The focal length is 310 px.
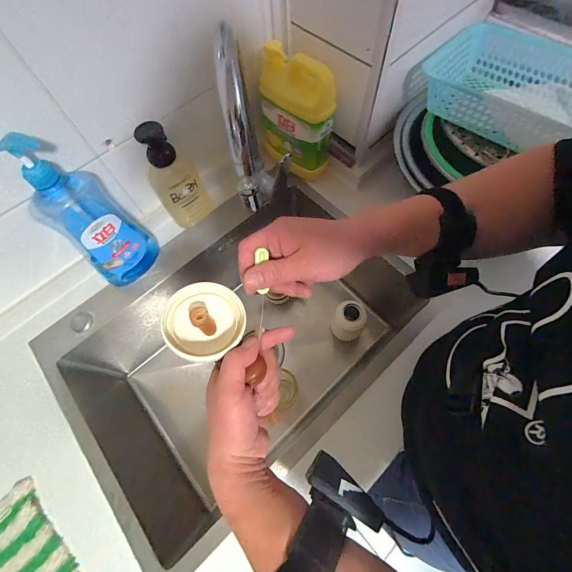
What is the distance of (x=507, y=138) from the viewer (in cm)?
45.8

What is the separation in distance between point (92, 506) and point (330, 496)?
1.256 feet

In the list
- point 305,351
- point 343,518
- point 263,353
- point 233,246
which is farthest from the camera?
point 305,351

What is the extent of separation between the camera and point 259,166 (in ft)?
1.839

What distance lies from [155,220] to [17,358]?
340mm

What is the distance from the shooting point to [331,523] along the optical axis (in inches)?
10.26

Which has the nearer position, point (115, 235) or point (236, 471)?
point (236, 471)

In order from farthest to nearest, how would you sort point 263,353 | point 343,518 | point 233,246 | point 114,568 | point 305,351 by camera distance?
point 305,351
point 233,246
point 114,568
point 263,353
point 343,518

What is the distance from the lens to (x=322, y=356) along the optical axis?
73.2 cm

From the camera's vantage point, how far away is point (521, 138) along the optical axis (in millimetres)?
446

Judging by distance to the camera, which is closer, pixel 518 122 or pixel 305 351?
pixel 518 122

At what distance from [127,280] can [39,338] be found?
0.569ft

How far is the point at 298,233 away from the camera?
28.2cm

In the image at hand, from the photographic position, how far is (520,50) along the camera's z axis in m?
0.513

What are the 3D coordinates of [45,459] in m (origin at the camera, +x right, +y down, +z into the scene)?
(-0.371, 0.265, 0.487)

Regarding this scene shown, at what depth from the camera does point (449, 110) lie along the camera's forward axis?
1.563 ft

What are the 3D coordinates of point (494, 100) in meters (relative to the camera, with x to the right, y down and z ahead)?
(0.293, -0.261, 0.419)

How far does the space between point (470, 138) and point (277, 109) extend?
0.330 metres

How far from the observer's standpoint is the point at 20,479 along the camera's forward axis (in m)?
0.470

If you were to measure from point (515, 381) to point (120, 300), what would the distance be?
59.3cm

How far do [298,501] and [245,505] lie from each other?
0.159 feet

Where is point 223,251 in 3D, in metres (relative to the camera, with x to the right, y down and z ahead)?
(-0.134, -0.075, 0.653)

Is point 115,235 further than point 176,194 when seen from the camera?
No
